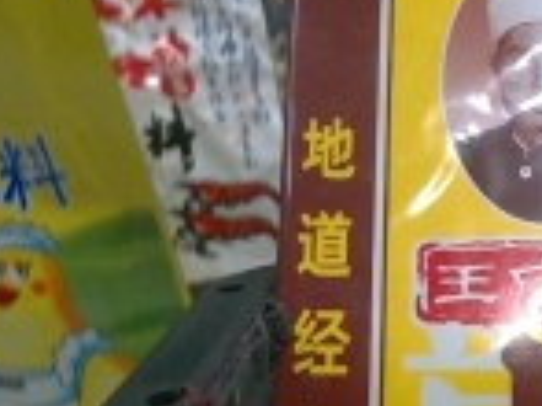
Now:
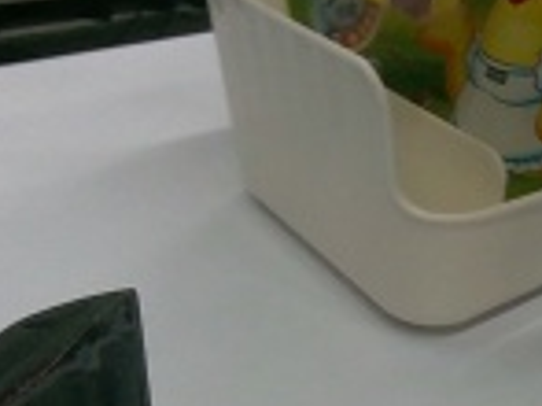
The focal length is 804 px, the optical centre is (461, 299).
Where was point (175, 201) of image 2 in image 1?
out of view
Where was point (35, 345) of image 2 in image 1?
on the gripper
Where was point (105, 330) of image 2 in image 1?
on the gripper
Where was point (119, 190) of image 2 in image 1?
out of view
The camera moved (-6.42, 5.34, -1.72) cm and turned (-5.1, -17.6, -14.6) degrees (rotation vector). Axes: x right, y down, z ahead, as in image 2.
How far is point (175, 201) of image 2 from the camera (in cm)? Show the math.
Match in image 1: out of view, so can't triangulate
Estimated depth ≈ 32.2 cm
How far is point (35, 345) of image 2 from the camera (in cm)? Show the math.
Match in image 1: it moves with the camera, so can't triangulate
Estimated depth ≈ 7.3 cm
